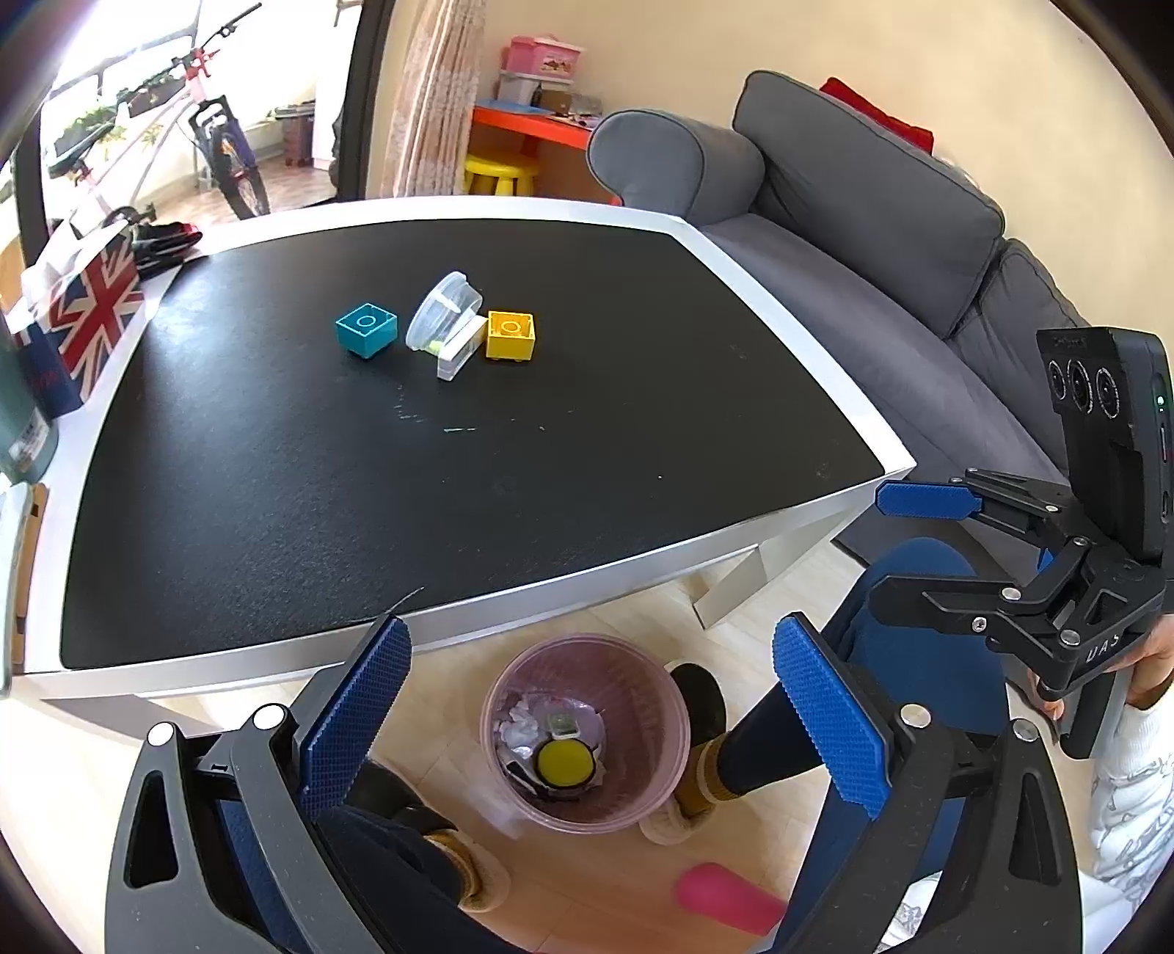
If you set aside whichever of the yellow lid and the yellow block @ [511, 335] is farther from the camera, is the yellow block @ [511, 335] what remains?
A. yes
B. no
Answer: A.
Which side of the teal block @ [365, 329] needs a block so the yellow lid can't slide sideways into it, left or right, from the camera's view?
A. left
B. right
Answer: B.
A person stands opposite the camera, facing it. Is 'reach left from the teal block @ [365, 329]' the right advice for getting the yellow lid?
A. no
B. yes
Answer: B.
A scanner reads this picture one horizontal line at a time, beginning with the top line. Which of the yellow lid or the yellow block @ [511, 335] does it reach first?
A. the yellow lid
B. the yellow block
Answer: B.
